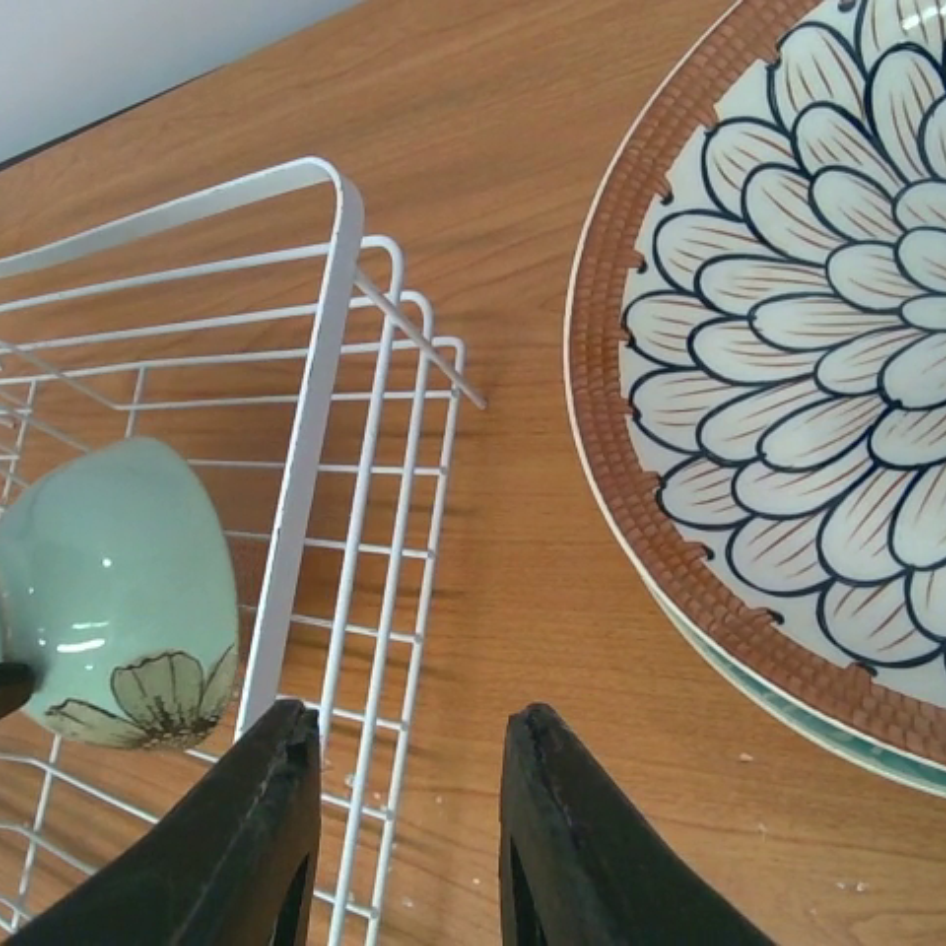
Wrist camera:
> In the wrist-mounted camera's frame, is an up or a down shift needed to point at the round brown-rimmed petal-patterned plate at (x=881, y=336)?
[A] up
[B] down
[A] up
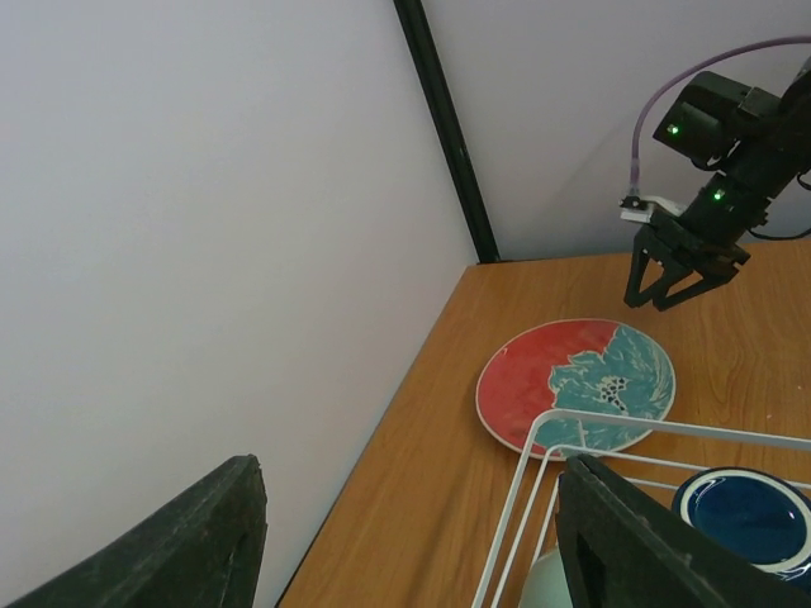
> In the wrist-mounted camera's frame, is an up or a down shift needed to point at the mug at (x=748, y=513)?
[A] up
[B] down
[B] down
